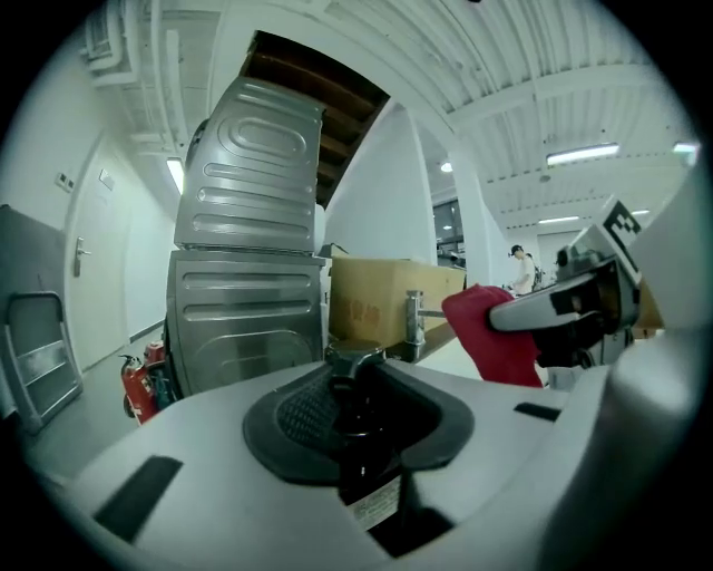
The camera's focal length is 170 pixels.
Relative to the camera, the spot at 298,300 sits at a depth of 2 feet.
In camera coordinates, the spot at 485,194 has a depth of 9 feet.
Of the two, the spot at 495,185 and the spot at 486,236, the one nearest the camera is the spot at 486,236.
